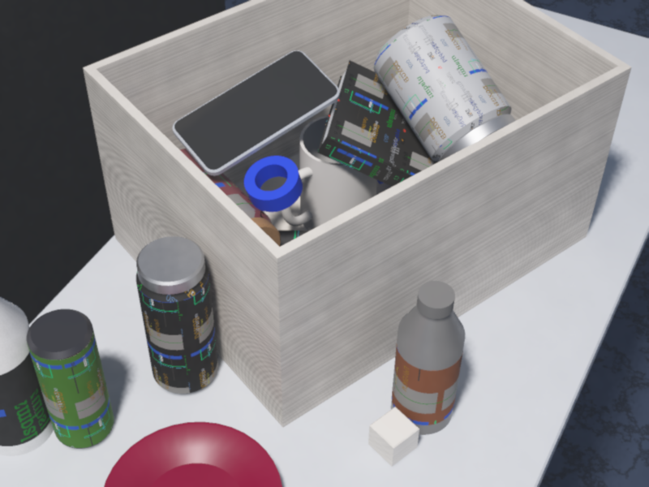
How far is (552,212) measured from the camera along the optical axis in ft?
3.35

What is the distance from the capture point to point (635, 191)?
3.795 feet

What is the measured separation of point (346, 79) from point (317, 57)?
89mm

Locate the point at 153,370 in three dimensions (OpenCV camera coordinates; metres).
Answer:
(-0.156, 0.116, 0.947)

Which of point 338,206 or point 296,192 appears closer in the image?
point 296,192

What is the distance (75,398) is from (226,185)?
0.841 ft

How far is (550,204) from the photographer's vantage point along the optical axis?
3.304 ft

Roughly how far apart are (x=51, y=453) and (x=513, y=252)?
472 millimetres

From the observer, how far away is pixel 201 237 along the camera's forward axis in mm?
885

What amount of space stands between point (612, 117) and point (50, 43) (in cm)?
72.7

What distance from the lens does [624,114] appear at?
4.112 ft

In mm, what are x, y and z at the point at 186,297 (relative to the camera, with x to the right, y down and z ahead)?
(-115, 45, 862)

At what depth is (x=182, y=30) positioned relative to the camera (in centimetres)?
98.3

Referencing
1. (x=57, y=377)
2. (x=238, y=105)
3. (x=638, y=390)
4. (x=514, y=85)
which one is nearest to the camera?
(x=57, y=377)

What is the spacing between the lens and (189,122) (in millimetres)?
1005

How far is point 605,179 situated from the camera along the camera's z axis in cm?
117.0

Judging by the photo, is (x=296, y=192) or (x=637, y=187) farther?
(x=637, y=187)
